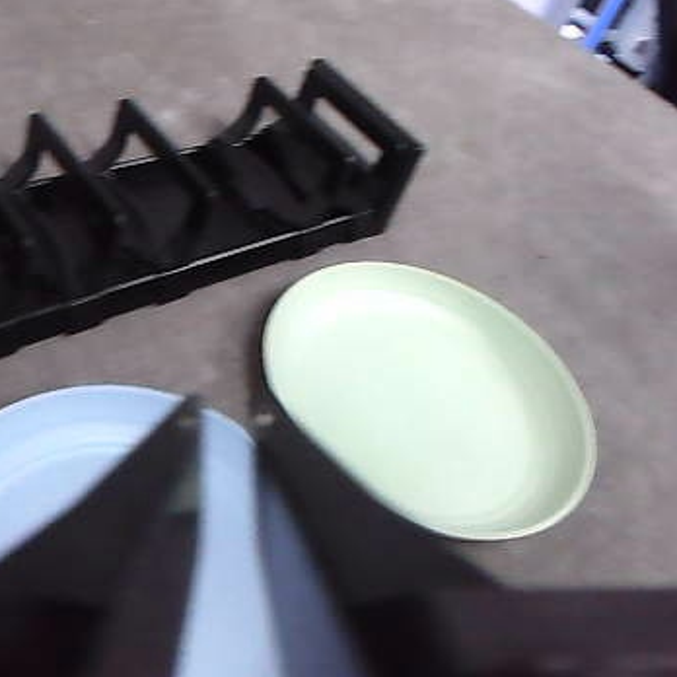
Range to the plate at pixel 409,374? Roughly is fine.
About 545 millimetres
How big is the sideways gap from the hand to the plate at pixel 409,374, and which way? Roughly is fine.
Right: 113 millimetres
